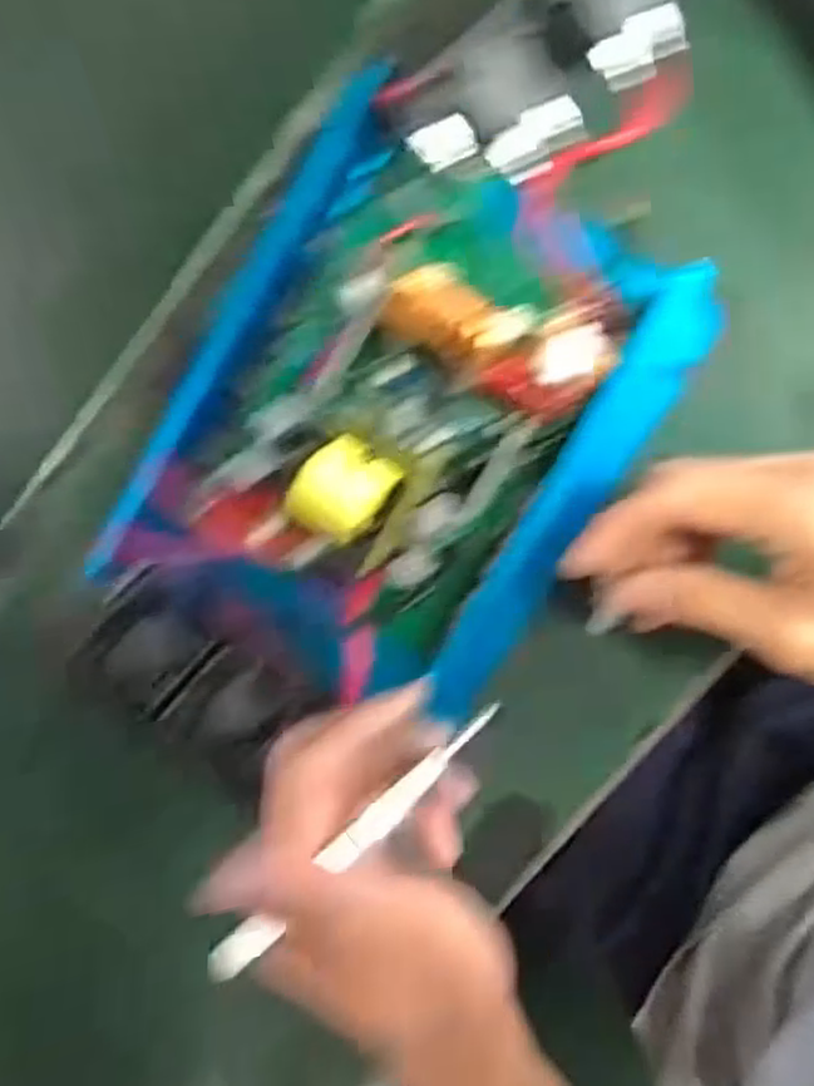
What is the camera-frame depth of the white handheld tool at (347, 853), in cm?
27.0
